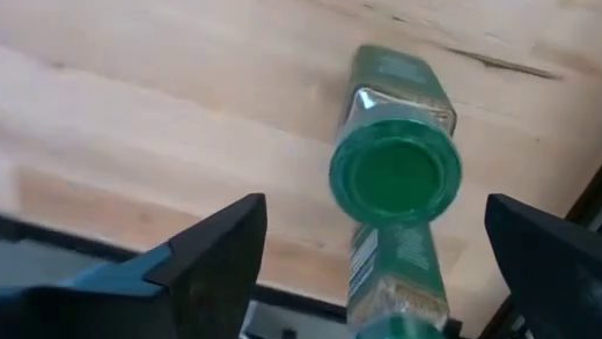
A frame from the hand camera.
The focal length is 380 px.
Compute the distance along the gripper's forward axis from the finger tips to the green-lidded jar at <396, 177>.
Roughly 0.019 meters ahead of the tips.
